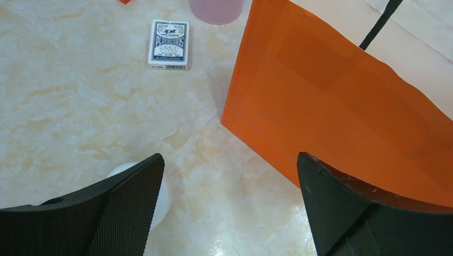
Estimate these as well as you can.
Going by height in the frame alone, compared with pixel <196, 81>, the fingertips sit lower.
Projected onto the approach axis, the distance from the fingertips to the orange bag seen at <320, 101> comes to 0.045 meters.
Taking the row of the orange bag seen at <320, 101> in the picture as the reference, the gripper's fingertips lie below it.
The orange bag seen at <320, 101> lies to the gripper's right.
